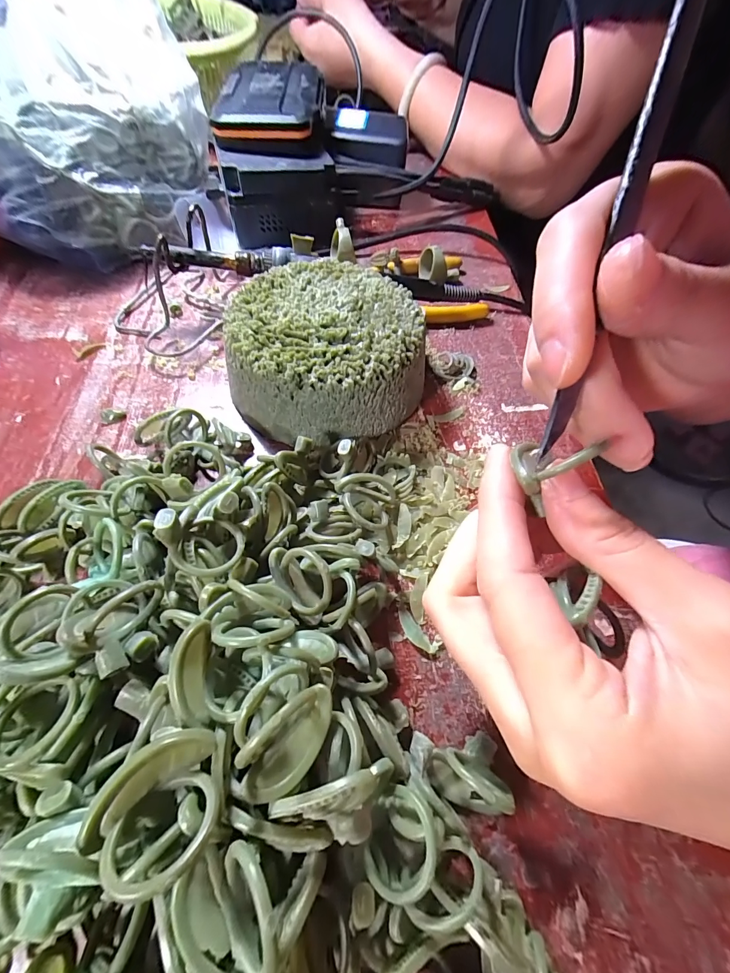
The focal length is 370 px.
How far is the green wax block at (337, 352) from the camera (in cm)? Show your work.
Opposite edges: (224, 352), (425, 352)
Actual size ≈ 10.9 cm
Size in pixels = 425 - 224 = 201 px
Distance from the camera = focal length · actual size / size in pixels = 370 · 10.9 / 201 = 20.1 cm
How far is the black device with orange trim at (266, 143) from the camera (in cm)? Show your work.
Opposite edges: (259, 60), (286, 246)
Actual size ≈ 14.6 cm
Size in pixels = √((286 - 259)² + (246 - 60)²) = 188 px
Distance from the camera = focal length · actual size / size in pixels = 370 · 14.6 / 188 = 28.7 cm
